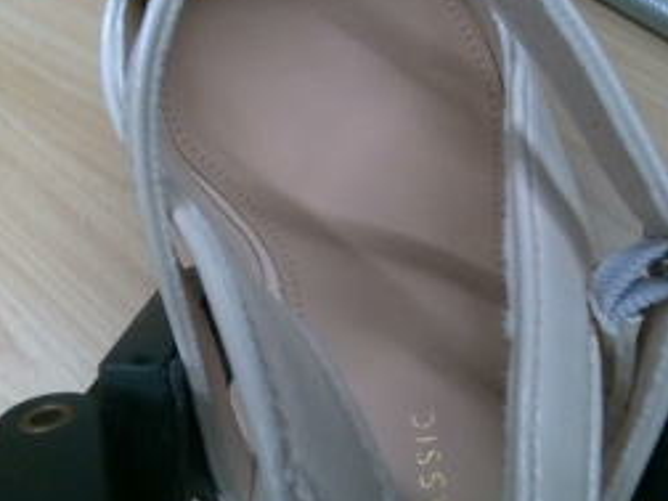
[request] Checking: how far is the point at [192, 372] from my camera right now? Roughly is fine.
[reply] Approx. 76mm.
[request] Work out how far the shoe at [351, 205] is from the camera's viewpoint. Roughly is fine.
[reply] Approx. 115mm.
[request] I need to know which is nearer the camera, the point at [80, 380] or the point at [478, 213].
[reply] The point at [478, 213].
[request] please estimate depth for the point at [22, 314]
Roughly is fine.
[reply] Approx. 159mm.
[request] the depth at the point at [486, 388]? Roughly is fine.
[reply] Approx. 105mm.
